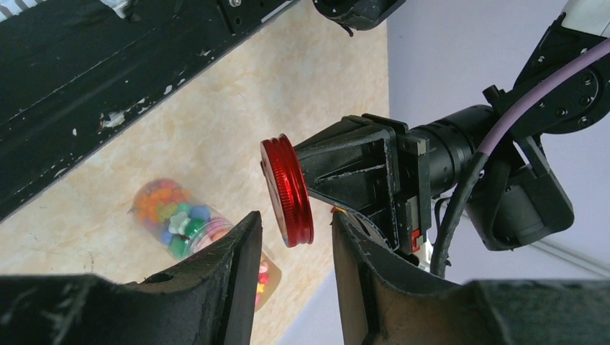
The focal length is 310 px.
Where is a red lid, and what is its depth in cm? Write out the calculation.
Position in the image: (286, 186)
Edges: (273, 138), (302, 243)
Apparent span = sqrt((302 - 273)^2 + (243 - 138)^2) = 109 px
True span: about 5.8 cm
Depth = focal length * true span / apparent span = 310 * 5.8 / 109 = 16.5 cm
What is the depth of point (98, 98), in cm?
28.0
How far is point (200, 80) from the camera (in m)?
0.355
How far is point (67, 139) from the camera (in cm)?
27.5
